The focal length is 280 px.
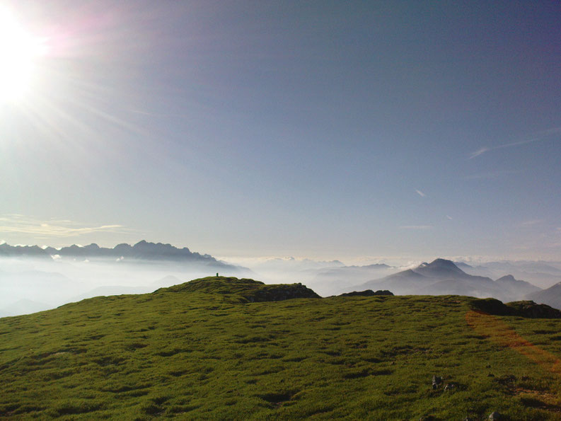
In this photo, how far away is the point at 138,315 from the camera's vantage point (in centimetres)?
6156

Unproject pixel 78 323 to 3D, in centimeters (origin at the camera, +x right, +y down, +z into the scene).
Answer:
(-4230, 2366, 5781)

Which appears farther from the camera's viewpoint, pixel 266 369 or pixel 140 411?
pixel 266 369

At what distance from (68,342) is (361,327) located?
46373 mm

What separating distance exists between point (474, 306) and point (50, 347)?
7304 centimetres

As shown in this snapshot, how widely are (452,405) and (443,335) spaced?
2232 cm

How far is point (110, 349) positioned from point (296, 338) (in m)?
26.5

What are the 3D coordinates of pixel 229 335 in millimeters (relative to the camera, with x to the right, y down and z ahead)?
(-7966, 19472, 43250)

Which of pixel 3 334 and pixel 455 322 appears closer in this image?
pixel 455 322

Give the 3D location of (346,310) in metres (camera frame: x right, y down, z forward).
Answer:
(13.91, 21.01, 57.84)

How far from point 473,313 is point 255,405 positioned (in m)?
44.9

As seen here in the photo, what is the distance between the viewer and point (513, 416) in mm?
16188

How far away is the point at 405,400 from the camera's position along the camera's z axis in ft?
67.8

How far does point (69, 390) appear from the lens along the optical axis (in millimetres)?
28719

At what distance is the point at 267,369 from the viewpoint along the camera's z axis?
30.0 metres

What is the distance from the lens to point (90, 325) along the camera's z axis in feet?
181

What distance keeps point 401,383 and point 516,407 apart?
818 centimetres

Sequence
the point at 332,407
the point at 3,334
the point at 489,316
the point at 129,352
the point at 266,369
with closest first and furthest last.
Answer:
the point at 332,407 < the point at 266,369 < the point at 129,352 < the point at 489,316 < the point at 3,334

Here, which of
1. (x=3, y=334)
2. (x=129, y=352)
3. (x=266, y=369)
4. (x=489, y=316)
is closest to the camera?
(x=266, y=369)

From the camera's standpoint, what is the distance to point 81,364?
1396 inches

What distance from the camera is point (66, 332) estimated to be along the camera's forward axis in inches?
1981

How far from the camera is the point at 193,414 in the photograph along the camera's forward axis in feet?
72.0

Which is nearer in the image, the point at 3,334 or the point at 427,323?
the point at 427,323
